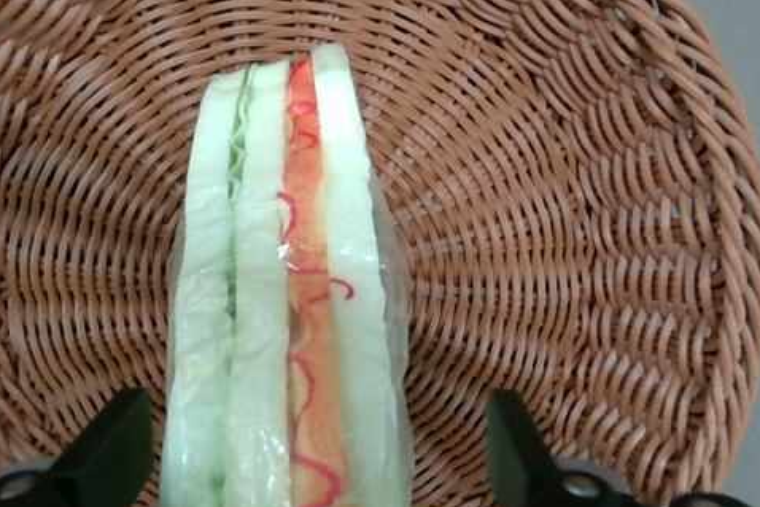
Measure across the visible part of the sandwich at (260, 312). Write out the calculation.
Physical size ≈ 5.5 cm
Opposite edges: (170, 312), (406, 312)
Size in the image = 406 - 170 = 236 px
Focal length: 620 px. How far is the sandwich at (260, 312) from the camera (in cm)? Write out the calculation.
Depth = focal length × physical size / size in the image = 620 × 5.5 / 236 = 14.4 cm
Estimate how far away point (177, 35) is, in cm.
21.2
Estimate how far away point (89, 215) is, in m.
0.220
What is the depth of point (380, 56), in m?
0.214
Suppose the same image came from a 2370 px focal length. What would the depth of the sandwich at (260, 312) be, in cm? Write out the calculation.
Depth = focal length × physical size / size in the image = 2370 × 5.5 / 236 = 55.2 cm
